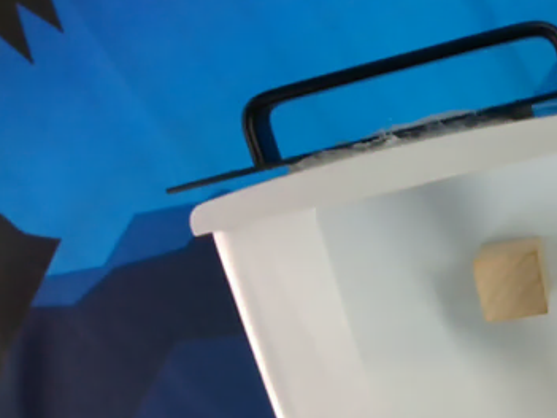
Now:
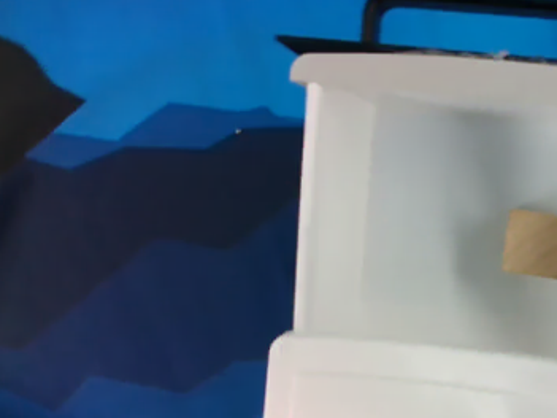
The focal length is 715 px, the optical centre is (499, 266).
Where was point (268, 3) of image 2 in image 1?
[186, 87]
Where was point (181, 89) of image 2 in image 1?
[140, 199]
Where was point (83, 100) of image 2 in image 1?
[58, 240]
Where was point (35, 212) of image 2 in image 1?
[62, 352]
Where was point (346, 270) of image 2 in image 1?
[338, 362]
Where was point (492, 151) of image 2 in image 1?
[440, 196]
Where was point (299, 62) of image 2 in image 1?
[195, 215]
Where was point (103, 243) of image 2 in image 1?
[132, 362]
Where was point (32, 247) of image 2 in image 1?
[72, 384]
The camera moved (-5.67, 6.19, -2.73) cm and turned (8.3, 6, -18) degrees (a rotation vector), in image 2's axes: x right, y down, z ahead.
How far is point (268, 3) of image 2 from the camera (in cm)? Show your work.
Same point in image 1: (186, 87)
Lens distortion: small
With the camera's turn undone = (186, 87) rotated by (-8.3, -6, 18) degrees = (164, 87)
Parallax in x = 164 - 268 = -104 px
Pixels from centre = 164 - 499 = -335 px
Depth = (focal length * move right - pixels from centre * move ahead) / parallax = (715 * (-5.67) - (-335) * (-2.73)) / (-104) = (-4054.05 - 914.55) / (-104) = -4968.6 / (-104) = 47.8 cm
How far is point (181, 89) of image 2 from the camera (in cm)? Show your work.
Same point in image 1: (140, 199)
Lens distortion: small
With the camera's turn undone = (140, 199) rotated by (-8.3, -6, 18) degrees = (73, 176)
Parallax in x = 73 - 181 = -108 px
Pixels from centre = 73 - 499 = -426 px
Depth = (focal length * move right - pixels from centre * move ahead) / parallax = (715 * (-5.67) - (-426) * (-2.73)) / (-108) = (-4054.05 - 1162.98) / (-108) = -5217.03 / (-108) = 48.3 cm
